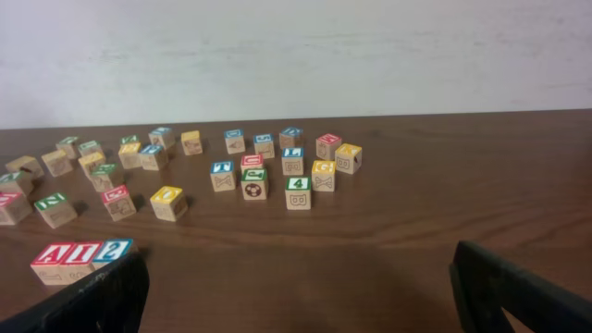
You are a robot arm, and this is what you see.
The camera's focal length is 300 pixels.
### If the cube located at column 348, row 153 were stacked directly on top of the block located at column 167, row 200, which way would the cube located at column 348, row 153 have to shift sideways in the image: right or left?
left

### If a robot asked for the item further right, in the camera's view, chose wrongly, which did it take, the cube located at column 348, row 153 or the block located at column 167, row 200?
the block

